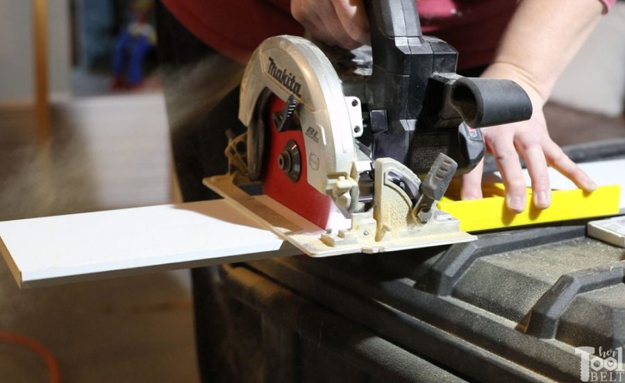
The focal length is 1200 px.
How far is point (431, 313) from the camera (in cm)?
100.1
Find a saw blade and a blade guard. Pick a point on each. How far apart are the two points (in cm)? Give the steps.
Saw blade: at (285, 182), depth ≈ 106.8 cm
Blade guard: at (315, 105), depth ≈ 97.4 cm
Gap across the image ≈ 6.7 cm
Depth gap = 106.8 - 97.4 = 9.4 cm
Total distance = sqrt(gap across the image^2 + depth gap^2) = sqrt(6.7^2 + 9.4^2) = 11.5 cm
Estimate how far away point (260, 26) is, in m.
1.281
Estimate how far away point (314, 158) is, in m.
0.987
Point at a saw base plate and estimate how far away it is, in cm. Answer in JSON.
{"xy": [314, 233], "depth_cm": 99.6}
